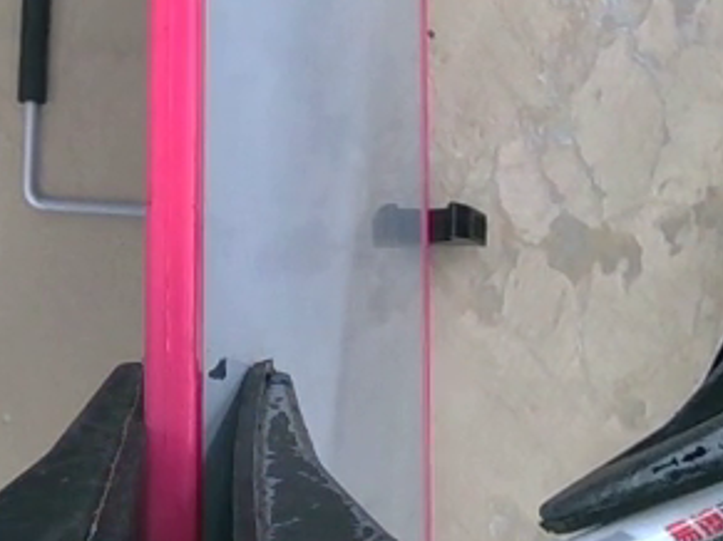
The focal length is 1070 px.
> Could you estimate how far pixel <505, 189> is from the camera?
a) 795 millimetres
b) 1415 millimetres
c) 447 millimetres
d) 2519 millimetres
c
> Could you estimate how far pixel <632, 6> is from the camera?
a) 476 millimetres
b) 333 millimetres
a
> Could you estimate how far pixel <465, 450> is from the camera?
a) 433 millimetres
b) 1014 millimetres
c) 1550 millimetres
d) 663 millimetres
a
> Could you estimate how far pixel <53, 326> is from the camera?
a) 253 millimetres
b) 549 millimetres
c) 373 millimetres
c
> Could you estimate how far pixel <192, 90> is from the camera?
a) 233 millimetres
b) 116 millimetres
b
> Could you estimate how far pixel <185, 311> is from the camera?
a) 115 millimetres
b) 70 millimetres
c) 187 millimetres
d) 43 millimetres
a
